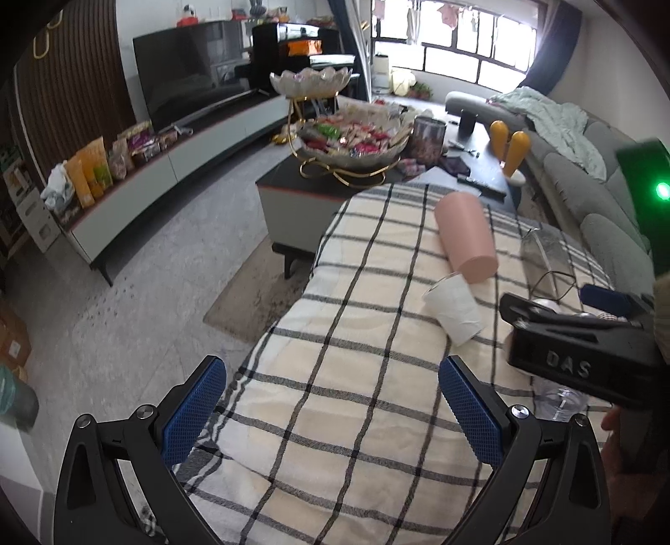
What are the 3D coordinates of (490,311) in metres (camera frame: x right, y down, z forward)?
(0.193, 0.032, 0.270)

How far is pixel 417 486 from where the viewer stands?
16.1 centimetres

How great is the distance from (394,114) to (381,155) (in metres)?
0.520

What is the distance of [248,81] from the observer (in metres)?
1.606

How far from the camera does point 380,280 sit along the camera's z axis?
0.299 meters

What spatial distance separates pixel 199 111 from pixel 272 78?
1384mm

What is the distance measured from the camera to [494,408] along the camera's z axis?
6.6cm

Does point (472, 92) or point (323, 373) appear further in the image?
point (472, 92)

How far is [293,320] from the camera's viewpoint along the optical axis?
0.880 feet

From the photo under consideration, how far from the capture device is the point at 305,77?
39.9 centimetres

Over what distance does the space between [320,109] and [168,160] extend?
150.6cm

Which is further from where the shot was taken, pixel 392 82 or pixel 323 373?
pixel 392 82

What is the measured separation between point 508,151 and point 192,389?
1425 mm

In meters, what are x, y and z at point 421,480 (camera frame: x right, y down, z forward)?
(0.077, 0.168, 0.165)

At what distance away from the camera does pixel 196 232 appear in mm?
1148

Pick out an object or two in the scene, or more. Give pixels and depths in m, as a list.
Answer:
- TV cabinet (168, 168): 1.048 m
- snack bowl (352, 143): 0.558 m
- pink cup (465, 239): 0.268 m

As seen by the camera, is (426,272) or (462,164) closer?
(426,272)

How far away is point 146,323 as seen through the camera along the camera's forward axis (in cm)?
81.9
